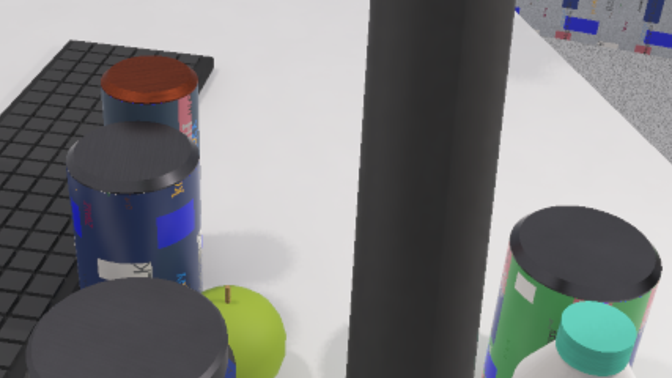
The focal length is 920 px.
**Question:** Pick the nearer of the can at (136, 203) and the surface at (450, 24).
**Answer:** the surface at (450, 24)

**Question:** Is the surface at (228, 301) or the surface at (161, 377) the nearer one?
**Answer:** the surface at (161, 377)

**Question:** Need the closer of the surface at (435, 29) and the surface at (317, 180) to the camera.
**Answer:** the surface at (435, 29)

